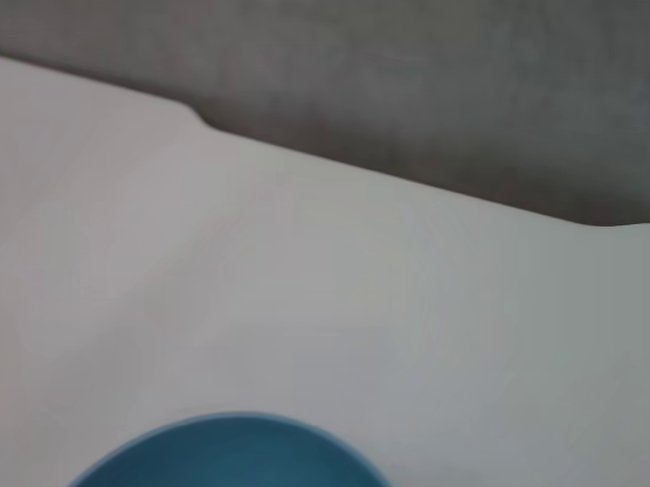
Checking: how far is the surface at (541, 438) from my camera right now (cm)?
About 37.0 centimetres

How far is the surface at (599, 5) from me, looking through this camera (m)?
About 0.443 metres

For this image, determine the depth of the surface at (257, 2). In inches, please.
About 22.4 inches

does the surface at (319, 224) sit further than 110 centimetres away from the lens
No

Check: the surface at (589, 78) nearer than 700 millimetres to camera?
Yes

